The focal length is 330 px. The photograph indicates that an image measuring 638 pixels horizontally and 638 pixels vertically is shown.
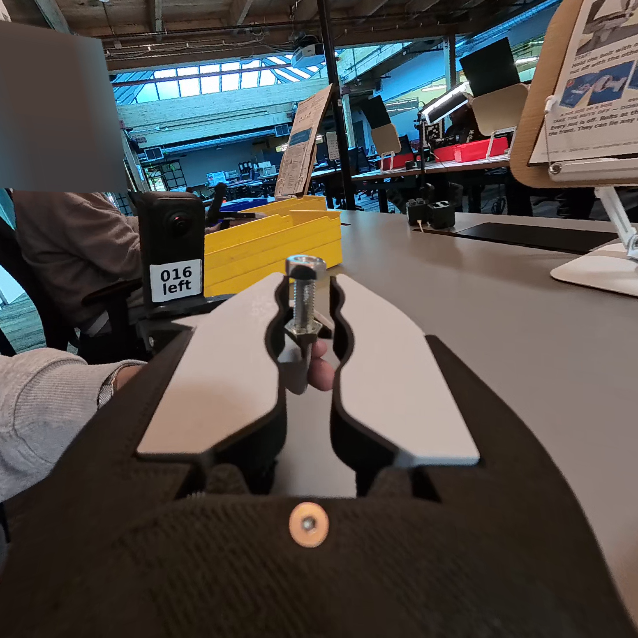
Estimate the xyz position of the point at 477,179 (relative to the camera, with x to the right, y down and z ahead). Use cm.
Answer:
(100.5, -89.1, 204.7)

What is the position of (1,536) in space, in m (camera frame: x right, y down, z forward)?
(-0.287, 0.194, 0.309)

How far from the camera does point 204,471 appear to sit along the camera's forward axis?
0.065 m

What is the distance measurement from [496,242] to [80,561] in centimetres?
68.3

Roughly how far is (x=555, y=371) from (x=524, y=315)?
0.103m

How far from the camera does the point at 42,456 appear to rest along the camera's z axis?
0.861 feet

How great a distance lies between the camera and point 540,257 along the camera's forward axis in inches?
19.99

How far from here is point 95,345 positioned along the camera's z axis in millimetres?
1057

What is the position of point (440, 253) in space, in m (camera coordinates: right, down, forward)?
(0.227, -0.127, 0.616)

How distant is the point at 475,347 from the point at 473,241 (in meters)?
0.376

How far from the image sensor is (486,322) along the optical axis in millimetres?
373

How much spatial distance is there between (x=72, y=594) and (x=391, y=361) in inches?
2.81

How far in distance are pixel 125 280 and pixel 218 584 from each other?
107.1 centimetres

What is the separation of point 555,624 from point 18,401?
1.098 ft

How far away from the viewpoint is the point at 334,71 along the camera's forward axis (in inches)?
59.26

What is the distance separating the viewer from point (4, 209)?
3.281 m

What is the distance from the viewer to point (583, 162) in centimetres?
33.7

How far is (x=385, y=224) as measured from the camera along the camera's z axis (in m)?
0.929
